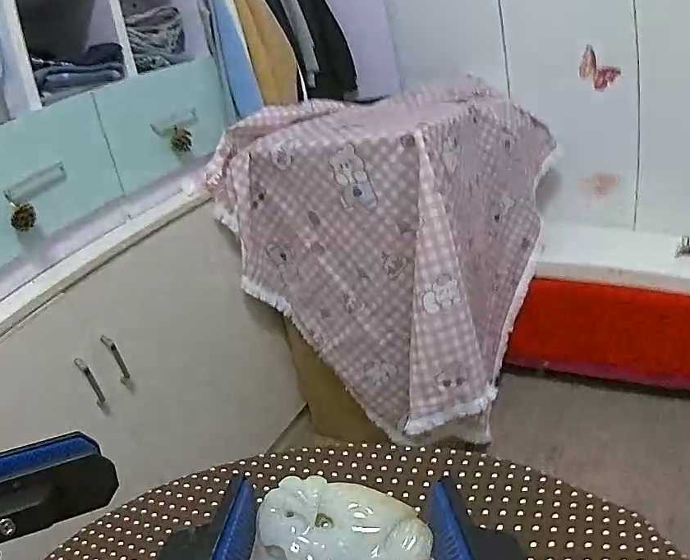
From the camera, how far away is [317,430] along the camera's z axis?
4.660 ft

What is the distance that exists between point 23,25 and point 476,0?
1.205m

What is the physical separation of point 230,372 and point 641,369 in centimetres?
110.3

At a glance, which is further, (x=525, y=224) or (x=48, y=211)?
(x=525, y=224)

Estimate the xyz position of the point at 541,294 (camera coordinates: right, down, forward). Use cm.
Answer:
(52.4, 2.6, 129.0)

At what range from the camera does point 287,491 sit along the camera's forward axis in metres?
0.115

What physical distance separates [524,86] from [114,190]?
1.162m

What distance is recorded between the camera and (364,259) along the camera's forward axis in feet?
3.373

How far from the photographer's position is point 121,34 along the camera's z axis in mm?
939

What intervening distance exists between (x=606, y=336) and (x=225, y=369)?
3.262 feet

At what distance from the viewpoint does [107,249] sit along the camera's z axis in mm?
863

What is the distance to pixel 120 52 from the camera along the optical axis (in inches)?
37.37

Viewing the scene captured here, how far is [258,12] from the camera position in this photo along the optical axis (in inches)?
46.03

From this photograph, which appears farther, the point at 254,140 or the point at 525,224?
the point at 525,224

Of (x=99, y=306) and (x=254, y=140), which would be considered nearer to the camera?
(x=99, y=306)

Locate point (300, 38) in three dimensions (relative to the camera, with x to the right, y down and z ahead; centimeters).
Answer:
(-12.1, -68.5, 131.1)

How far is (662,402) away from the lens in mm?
1244
